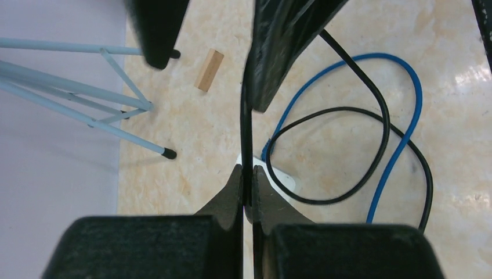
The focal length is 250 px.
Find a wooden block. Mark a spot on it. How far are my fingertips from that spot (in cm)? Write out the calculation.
Where the fingertips would meet: at (250, 172), depth ≈ 14.9 cm
Wooden block: at (214, 58), depth ≈ 45.0 cm
Forward = object depth - fingertip depth = 45.0 - 14.9 = 30.1 cm
Right of the fingertips ≈ -6.4 cm
Down from the fingertips ≈ -16.5 cm
Distance = sqrt(forward^2 + right^2 + down^2) = sqrt(30.1^2 + (-6.4)^2 + (-16.5)^2) = 34.9 cm
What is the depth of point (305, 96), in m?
0.35
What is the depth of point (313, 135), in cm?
34.0
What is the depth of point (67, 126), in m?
0.59
